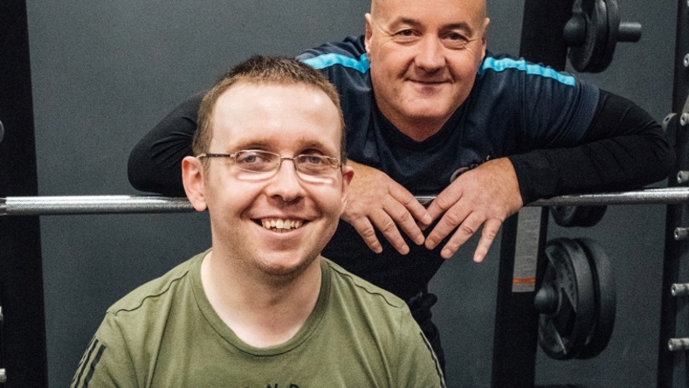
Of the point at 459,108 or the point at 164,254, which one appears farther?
the point at 164,254

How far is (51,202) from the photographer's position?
1464 mm

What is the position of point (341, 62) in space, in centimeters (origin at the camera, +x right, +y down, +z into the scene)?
(-1, -26, 163)

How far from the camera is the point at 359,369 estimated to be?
1176 millimetres

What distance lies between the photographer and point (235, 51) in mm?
2453

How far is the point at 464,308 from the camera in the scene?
2734 mm

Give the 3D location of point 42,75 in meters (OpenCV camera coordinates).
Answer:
(-0.87, -0.34, 2.39)

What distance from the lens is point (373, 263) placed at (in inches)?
68.2

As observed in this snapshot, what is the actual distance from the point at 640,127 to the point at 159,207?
982 mm

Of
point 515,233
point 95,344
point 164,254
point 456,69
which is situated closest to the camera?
point 95,344

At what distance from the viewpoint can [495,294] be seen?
9.02ft

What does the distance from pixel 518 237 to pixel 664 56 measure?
106 cm

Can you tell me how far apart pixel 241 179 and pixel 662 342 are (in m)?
1.25

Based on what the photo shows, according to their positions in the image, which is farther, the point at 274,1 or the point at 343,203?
the point at 274,1

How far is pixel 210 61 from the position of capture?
245 centimetres

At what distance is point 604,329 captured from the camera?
193 cm

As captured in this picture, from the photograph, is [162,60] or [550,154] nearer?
[550,154]

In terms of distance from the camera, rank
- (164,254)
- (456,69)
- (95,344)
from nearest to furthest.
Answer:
(95,344) → (456,69) → (164,254)

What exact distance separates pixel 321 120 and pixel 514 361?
1269 mm

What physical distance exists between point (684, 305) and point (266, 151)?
1.20 meters

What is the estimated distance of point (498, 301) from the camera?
87.0 inches

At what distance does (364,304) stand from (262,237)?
8.4 inches

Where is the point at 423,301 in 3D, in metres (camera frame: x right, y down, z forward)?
(0.18, 0.24, 1.88)
